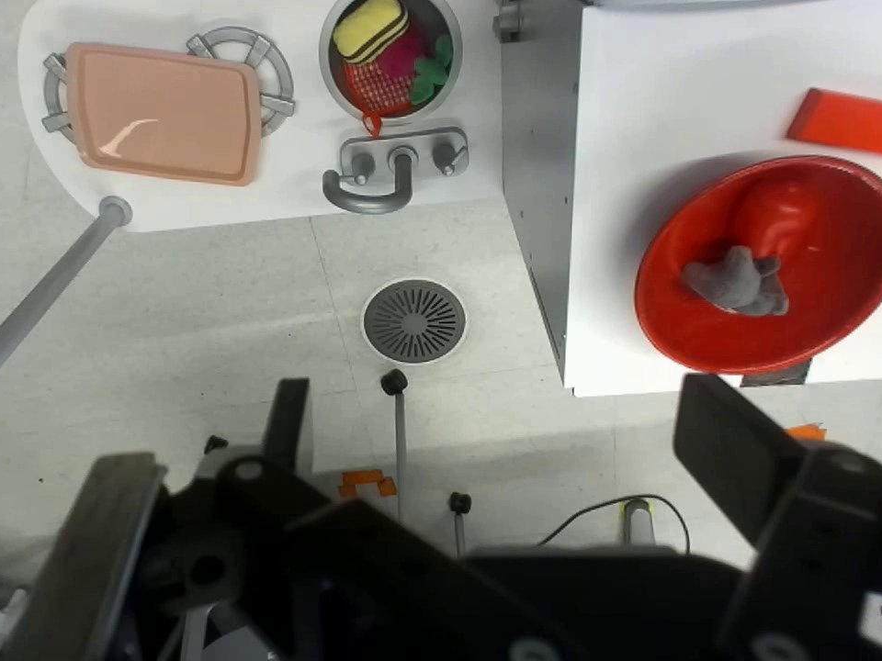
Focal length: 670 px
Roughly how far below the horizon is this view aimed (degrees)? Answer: 55 deg.
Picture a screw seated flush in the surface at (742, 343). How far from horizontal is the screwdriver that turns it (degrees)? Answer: 36 deg.
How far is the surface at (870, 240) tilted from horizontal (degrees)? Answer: 61 deg.
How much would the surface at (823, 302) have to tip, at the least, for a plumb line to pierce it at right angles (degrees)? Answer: 50 deg.
